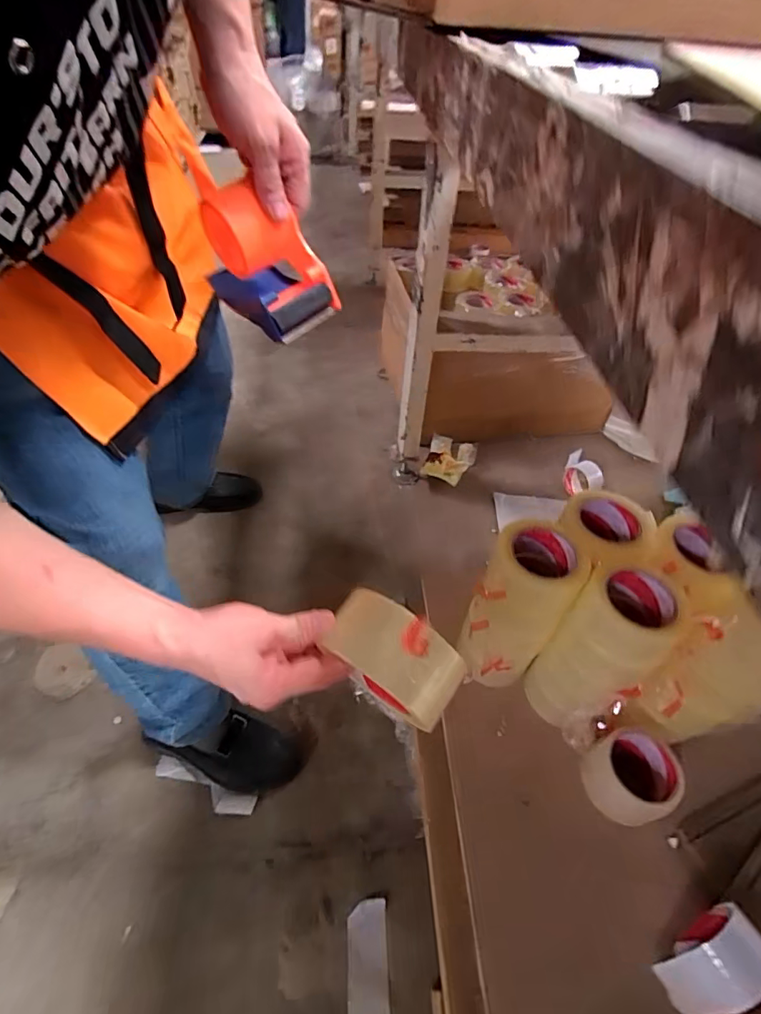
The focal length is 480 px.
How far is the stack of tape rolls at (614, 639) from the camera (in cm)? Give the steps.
Opposite edges: (658, 574), (553, 725)
True size ≈ 24.3 cm
Size in pixels = √((658 - 553)² + (725 - 574)²) = 184 px
Distance = focal length · true size / size in pixels = 480 · 24.3 / 184 = 63.4 cm
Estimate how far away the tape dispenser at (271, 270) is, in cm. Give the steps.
Opposite edges: (209, 189), (301, 336)
True size ≈ 16.5 cm
Size in pixels = √((301 - 209)² + (336 - 189)²) = 173 px
Distance = focal length · true size / size in pixels = 480 · 16.5 / 173 = 45.8 cm
